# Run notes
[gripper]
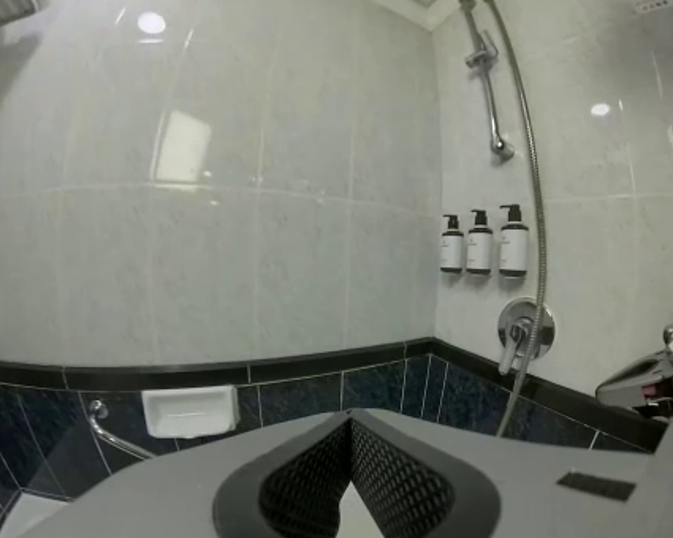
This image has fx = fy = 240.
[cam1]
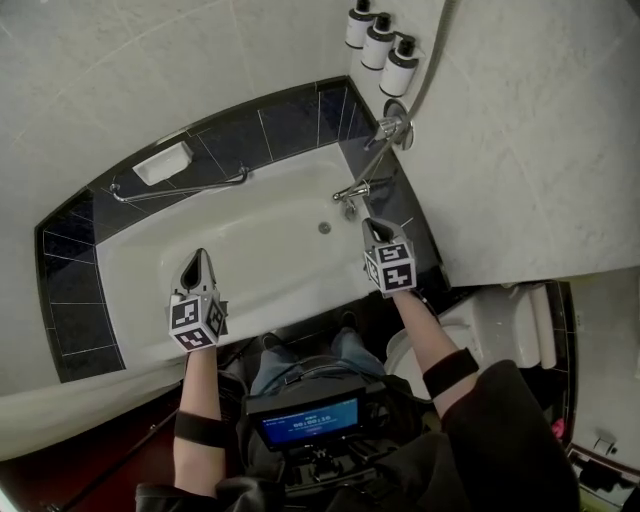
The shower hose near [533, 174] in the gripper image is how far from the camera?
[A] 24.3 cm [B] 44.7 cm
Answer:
[B] 44.7 cm
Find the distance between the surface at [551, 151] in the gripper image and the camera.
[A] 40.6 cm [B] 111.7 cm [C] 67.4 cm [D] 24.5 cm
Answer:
[A] 40.6 cm
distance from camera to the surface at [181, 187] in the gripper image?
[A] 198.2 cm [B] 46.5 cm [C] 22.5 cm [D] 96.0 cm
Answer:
[B] 46.5 cm
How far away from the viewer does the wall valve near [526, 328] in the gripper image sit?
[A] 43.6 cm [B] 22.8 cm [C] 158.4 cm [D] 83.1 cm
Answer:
[A] 43.6 cm
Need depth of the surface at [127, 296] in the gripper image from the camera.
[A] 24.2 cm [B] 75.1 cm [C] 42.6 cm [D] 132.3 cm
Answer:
[C] 42.6 cm
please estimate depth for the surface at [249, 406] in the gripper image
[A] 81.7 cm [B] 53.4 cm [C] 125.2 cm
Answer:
[B] 53.4 cm
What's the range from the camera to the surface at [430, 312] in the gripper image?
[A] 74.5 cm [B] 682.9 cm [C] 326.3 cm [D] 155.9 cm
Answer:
[A] 74.5 cm
